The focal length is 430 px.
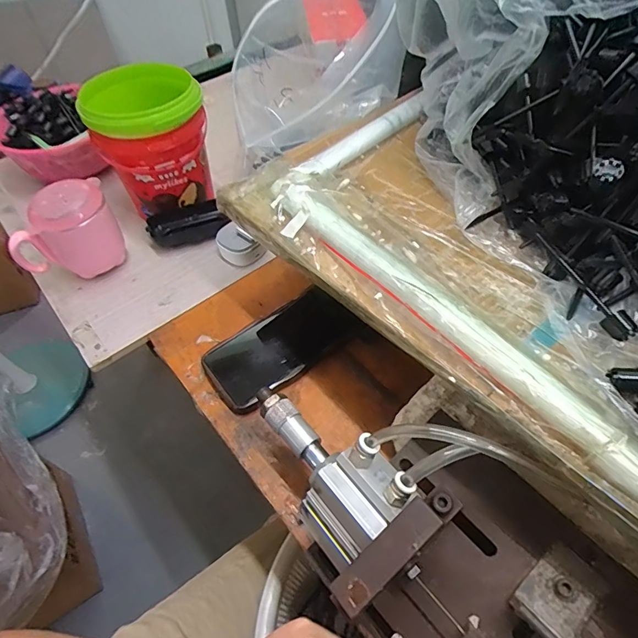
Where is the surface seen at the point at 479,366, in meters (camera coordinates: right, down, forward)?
(0.095, 0.028, 0.254)

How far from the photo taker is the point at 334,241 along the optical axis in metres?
0.327

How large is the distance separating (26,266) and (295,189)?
329 millimetres

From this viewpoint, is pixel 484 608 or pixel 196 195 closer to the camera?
pixel 484 608

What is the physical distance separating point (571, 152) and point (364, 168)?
0.542ft

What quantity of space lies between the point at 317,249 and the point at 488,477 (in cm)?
20.6

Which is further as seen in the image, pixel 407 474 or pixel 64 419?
pixel 64 419

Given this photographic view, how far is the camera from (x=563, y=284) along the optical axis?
0.934ft

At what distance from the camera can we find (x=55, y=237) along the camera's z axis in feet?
1.519

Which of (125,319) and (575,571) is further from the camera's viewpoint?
(125,319)

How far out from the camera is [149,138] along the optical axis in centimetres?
46.4

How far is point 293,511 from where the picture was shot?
348mm

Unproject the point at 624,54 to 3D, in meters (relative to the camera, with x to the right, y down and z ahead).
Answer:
(0.201, -0.174, 0.284)

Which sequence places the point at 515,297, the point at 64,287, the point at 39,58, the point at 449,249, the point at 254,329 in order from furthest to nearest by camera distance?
the point at 39,58 > the point at 64,287 > the point at 254,329 > the point at 449,249 > the point at 515,297

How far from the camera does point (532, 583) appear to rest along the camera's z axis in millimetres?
265

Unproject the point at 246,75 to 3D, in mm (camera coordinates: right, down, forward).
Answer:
(-82, -275, 487)

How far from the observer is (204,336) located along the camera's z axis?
458 millimetres

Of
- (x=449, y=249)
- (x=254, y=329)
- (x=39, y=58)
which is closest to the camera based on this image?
(x=449, y=249)

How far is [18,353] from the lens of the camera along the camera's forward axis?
4.104 ft

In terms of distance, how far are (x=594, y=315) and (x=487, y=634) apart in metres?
0.209

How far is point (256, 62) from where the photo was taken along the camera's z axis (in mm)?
516

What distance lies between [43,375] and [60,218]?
1.037 meters

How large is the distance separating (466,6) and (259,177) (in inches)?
8.10
